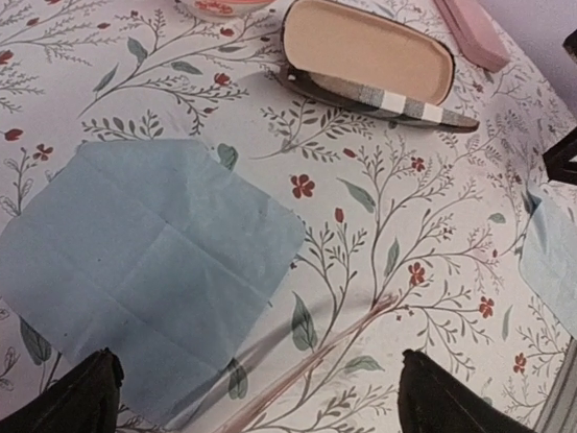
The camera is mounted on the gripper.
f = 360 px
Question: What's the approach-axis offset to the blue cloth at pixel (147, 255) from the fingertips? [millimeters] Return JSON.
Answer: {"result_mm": 83}

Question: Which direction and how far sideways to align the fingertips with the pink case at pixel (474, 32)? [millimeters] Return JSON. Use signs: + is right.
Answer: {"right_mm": 258}

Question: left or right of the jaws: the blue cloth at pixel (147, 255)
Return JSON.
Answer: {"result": "left"}

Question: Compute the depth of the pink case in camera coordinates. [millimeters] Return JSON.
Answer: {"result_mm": 341}

